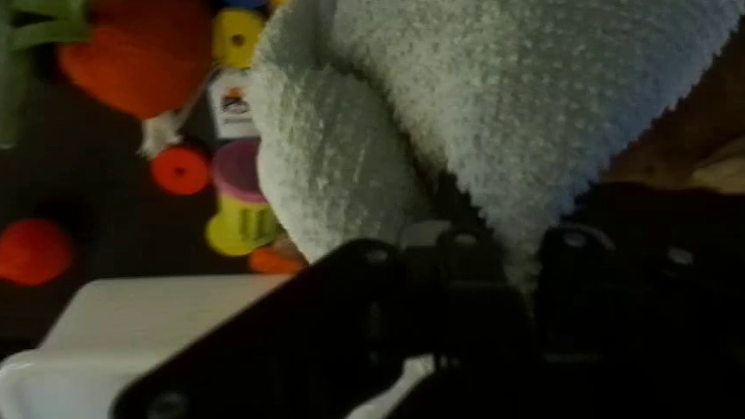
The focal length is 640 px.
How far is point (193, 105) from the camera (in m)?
0.395
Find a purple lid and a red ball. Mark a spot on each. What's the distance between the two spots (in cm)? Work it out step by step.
Purple lid: pixel (235, 157), depth ≈ 39.7 cm
Red ball: pixel (34, 248), depth ≈ 42.2 cm
Offset across the image ≈ 15.1 cm
Depth offset = 42.2 - 39.7 = 2.5 cm
Straight-line distance = √(offset across the image² + depth offset²) = √(15.1² + 2.5²) = 15.3 cm
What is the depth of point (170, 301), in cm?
44.5
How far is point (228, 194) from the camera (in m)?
0.399
